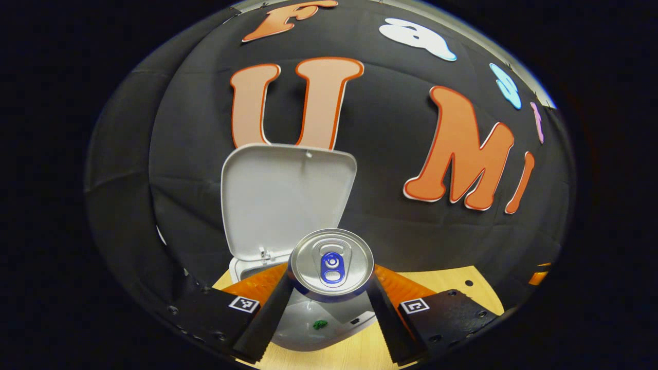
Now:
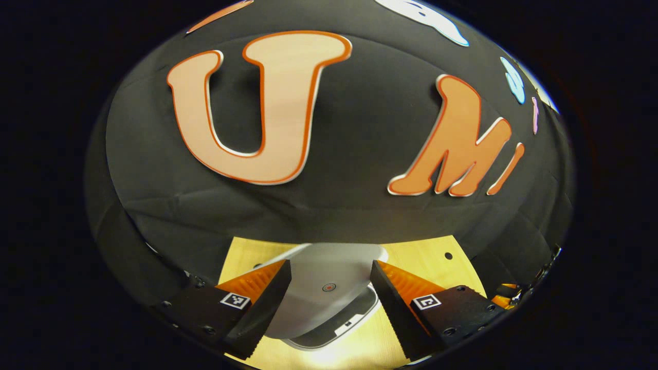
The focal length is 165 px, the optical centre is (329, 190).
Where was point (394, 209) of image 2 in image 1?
[413, 220]
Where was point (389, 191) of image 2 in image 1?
[405, 194]
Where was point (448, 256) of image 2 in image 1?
[469, 283]
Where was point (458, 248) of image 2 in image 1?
[480, 278]
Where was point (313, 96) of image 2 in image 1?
[340, 104]
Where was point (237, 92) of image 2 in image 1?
[286, 100]
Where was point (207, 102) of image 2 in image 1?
[263, 104]
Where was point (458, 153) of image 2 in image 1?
[464, 157]
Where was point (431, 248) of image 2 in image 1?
[450, 276]
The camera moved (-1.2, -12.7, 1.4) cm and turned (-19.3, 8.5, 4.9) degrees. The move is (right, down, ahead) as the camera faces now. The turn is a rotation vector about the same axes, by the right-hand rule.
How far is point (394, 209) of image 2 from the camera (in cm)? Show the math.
Same point in image 1: (413, 220)
Lens distortion: too large to triangulate
Estimated depth ≈ 42.2 cm
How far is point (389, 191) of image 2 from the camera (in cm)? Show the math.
Same point in image 1: (405, 194)
Lens distortion: small
With the camera's turn undone = (405, 194) rotated by (19.3, -8.5, -4.9) degrees = (378, 132)
Disparity in y = 132 - 191 = -59 px
Pixels from centre = 132 - 190 = -58 px
Depth = (focal length × move down - pixels from centre × move ahead) / disparity = (165 × (-12.7) - (-58) × 1.4) / (-59) = (-2095.5 - (-81.2)) / (-59) = -2014.3 / (-59) = 34.1 cm
